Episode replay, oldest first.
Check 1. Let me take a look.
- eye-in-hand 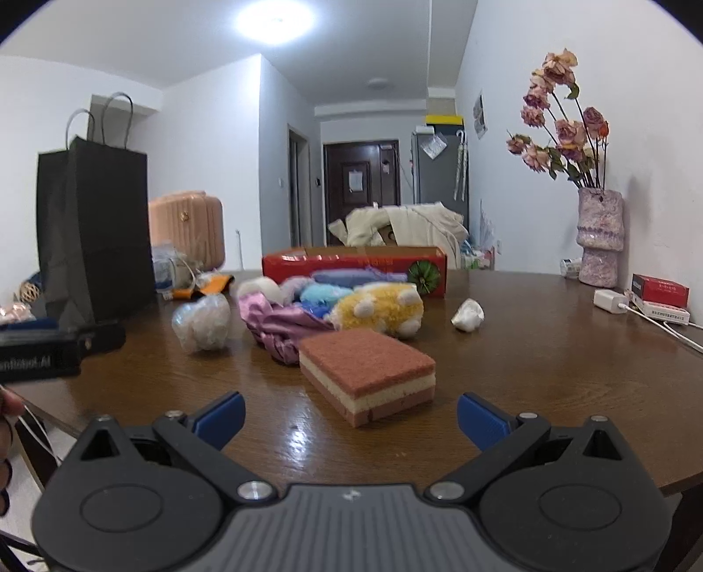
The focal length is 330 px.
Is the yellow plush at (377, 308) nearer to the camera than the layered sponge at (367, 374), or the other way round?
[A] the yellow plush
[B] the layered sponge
[B] the layered sponge
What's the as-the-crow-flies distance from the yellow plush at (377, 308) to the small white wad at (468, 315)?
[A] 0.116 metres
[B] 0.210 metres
[A] 0.116 metres
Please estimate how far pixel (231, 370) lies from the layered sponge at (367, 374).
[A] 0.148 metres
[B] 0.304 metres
[A] 0.148 metres
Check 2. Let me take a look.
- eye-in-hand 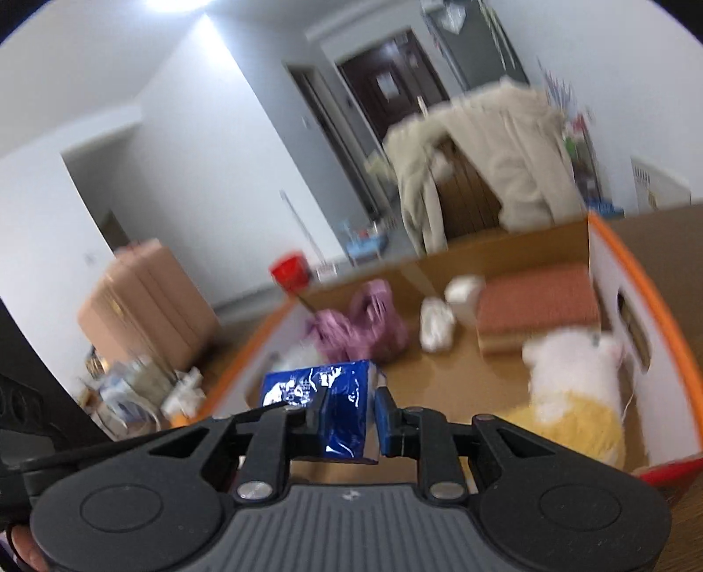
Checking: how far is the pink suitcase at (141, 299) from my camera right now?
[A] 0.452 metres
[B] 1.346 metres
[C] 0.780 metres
[A] 0.452 metres
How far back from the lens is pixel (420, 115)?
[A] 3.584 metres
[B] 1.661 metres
[A] 3.584 metres
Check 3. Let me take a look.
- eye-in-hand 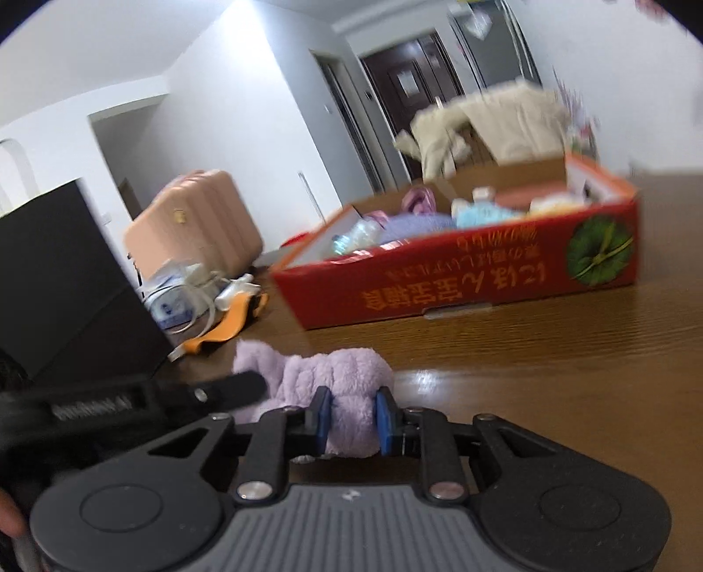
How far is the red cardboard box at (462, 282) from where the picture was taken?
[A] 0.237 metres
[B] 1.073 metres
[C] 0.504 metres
[A] 0.237 metres
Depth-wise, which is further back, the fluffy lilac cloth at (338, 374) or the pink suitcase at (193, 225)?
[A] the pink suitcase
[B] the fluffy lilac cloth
[A] the pink suitcase
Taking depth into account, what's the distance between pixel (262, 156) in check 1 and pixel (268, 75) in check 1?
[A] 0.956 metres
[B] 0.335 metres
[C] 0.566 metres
[A] 0.956 metres
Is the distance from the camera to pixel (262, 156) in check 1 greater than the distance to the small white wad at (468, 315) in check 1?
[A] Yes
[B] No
[A] Yes
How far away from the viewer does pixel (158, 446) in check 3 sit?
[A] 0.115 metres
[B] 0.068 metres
[B] 0.068 metres
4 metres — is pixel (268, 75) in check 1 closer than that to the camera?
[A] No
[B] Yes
[B] Yes
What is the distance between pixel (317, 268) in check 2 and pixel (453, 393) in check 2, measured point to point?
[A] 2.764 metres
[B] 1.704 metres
[A] 2.764 metres
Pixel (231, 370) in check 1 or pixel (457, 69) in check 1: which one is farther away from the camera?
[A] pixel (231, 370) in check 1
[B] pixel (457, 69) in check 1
[B] pixel (457, 69) in check 1
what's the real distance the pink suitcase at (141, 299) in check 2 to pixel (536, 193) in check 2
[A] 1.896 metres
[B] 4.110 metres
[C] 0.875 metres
[C] 0.875 metres
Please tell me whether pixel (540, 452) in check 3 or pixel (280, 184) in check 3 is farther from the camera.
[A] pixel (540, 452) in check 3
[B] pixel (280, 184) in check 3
[B] pixel (280, 184) in check 3
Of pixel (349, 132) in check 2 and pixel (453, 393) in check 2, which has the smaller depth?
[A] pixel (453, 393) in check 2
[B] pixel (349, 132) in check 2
[A] pixel (453, 393) in check 2
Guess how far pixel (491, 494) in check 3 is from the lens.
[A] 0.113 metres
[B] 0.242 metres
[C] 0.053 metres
[C] 0.053 metres
